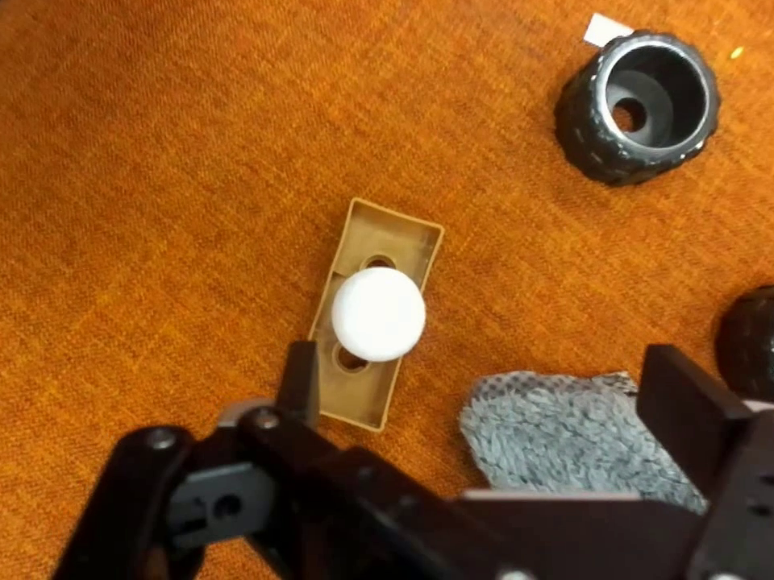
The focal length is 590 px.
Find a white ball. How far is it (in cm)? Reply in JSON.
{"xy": [377, 303], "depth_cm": 21.8}
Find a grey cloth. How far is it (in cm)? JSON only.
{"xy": [560, 440], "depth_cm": 22.5}
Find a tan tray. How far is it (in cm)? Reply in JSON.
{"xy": [389, 238], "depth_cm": 25.8}
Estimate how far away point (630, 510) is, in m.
0.09
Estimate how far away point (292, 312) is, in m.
0.25
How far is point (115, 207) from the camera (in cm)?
25.2
